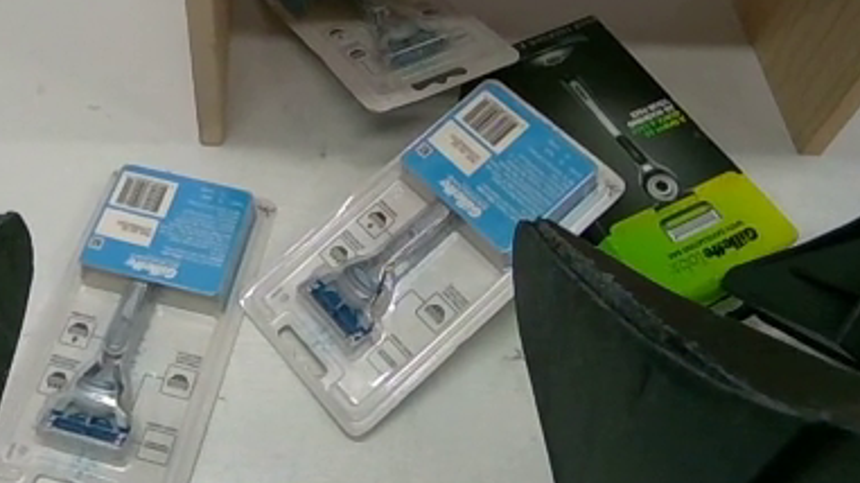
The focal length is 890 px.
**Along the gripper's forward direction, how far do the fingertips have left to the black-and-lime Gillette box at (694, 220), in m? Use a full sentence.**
The approach depth from the fingertips to the black-and-lime Gillette box at (694, 220) is about 0.183 m.

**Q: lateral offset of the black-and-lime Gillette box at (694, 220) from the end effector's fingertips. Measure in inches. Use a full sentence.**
Seen from the wrist camera, the black-and-lime Gillette box at (694, 220) is offset from the fingertips by 8.3 in right.

